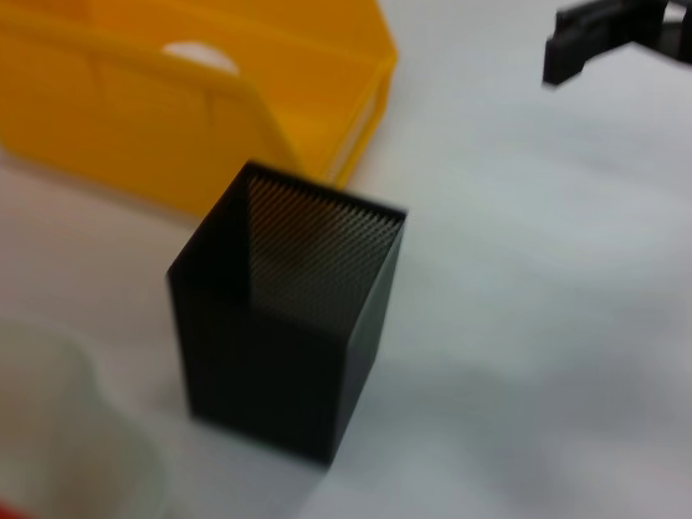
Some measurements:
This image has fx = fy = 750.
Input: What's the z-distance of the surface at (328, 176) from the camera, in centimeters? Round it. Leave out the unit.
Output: 42
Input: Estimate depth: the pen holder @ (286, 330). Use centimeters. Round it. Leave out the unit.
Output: 27
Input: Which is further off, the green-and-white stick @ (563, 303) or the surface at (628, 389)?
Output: Not visible
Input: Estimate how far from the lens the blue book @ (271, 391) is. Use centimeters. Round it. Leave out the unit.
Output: Not visible
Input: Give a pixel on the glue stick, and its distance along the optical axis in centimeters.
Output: Not in frame
